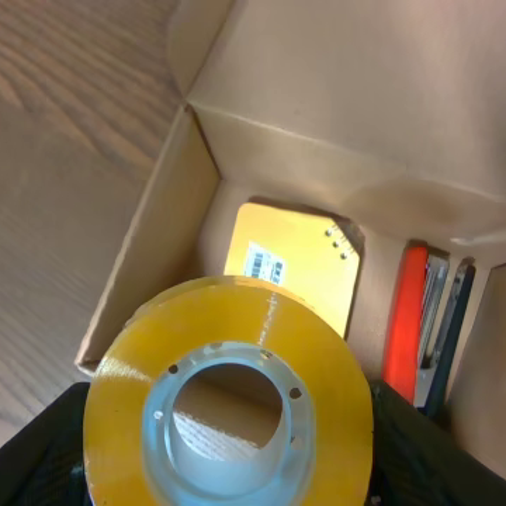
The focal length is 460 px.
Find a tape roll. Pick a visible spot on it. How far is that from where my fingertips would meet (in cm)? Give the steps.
Where the fingertips would meet: at (221, 418), depth: about 9.5 cm
Tape roll: at (221, 321), depth: about 8.0 cm
Forward = object depth - fingertip depth = 8.0 - 9.5 = -1.5 cm
Right of the fingertips: about 0.0 cm
Down from the fingertips: about -2.3 cm
Straight-line distance = sqrt(forward^2 + right^2 + down^2) = sqrt((-1.5)^2 + 0.0^2 + (-2.3)^2) = 2.7 cm
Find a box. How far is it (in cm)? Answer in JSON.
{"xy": [427, 118], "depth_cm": 20.8}
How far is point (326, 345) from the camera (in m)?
0.080
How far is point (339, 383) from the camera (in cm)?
7.9
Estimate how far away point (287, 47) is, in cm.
22.7
